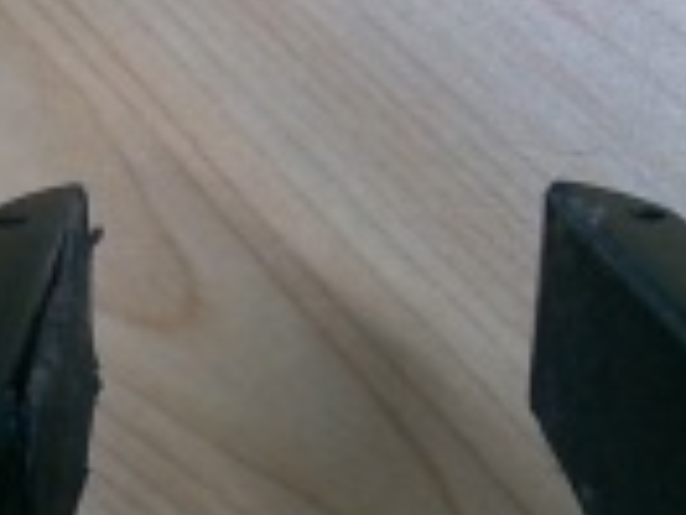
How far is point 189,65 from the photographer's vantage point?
132mm

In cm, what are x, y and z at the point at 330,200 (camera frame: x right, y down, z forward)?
(-0.2, -0.7, 13.2)

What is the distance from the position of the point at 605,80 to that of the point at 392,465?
0.051 metres

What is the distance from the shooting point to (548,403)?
0.103 metres

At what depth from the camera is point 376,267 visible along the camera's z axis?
0.435ft

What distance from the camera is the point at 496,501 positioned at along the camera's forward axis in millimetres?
132

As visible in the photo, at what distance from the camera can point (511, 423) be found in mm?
133

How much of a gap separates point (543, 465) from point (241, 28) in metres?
0.061

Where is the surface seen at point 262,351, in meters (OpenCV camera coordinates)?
(-0.010, 0.011, 0.131)

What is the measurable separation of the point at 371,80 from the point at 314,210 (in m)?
0.017

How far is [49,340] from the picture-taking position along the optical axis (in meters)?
0.077

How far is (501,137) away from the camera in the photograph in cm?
13.4

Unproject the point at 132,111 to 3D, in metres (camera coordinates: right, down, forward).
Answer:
(-0.025, -0.017, 0.131)

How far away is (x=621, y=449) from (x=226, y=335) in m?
0.055

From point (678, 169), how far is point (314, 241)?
4.3cm

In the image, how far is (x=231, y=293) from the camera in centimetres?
13.1

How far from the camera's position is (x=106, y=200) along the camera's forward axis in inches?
5.14

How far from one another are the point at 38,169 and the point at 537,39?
6.1 cm
